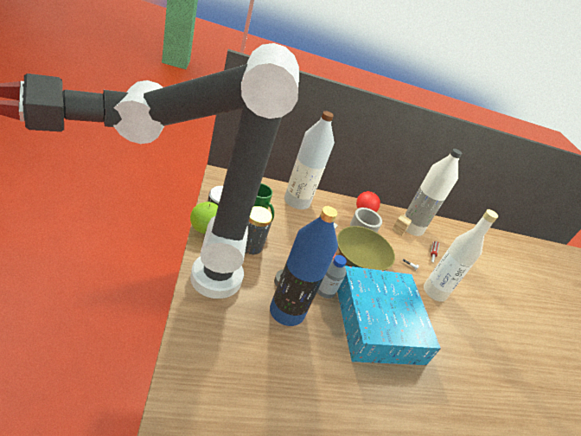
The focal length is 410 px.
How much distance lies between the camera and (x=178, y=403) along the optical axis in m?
0.763

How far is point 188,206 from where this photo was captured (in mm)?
2469

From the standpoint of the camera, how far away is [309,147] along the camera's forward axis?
3.833ft

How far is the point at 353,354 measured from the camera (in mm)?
917

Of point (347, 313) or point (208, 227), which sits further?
point (347, 313)

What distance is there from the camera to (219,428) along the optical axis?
2.450 ft

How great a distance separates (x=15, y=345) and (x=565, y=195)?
2.374 meters

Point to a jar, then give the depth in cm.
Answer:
[258,230], 103.3 cm

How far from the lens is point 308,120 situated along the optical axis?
5.180 ft

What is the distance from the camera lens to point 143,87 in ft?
2.745

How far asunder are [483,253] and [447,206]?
0.497 m

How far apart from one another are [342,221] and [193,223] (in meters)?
0.477

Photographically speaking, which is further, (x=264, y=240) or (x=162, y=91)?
(x=264, y=240)

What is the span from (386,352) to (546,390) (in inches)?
18.39

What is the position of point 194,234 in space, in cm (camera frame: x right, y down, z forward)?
(-24.5, 4.1, 109.7)

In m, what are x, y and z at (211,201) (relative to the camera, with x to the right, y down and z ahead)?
(-0.218, -0.047, 1.177)

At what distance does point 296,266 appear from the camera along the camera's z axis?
844mm

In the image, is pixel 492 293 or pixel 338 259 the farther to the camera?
pixel 492 293

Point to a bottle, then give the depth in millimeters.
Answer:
(333, 278), 999 millimeters
